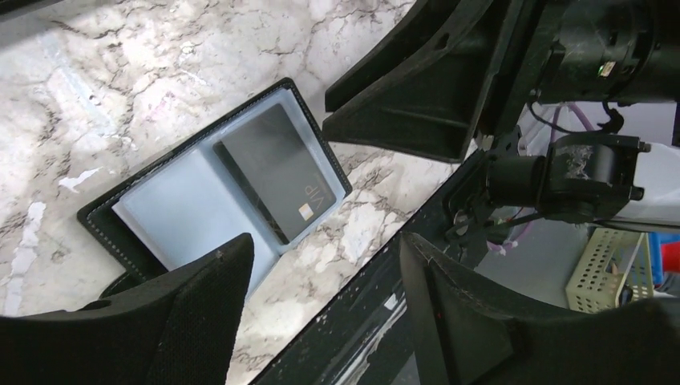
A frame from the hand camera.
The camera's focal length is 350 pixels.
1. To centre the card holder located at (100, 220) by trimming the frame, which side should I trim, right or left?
Right
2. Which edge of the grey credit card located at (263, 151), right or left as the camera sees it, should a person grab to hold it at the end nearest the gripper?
Right
